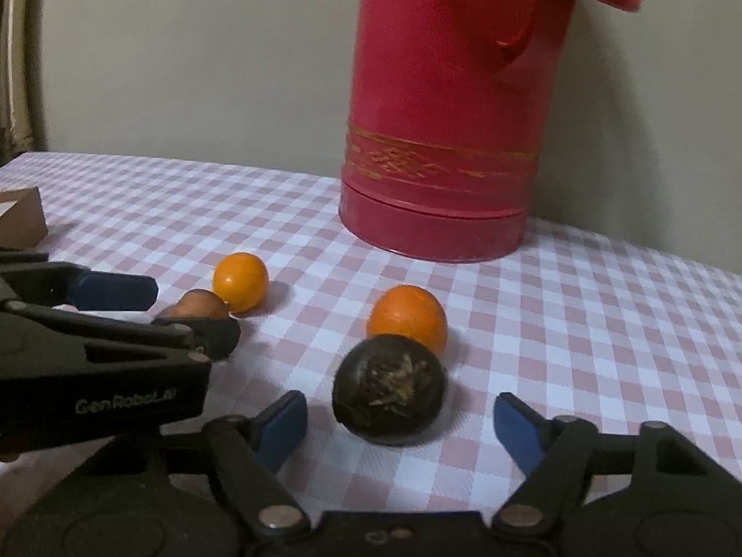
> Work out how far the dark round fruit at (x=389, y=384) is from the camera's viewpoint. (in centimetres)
14.0 centimetres
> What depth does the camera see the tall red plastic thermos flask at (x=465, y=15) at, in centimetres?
18.7 centimetres
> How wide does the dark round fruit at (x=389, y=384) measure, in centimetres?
4.1 centimetres
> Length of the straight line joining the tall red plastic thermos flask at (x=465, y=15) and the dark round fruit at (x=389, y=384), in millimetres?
199 millimetres
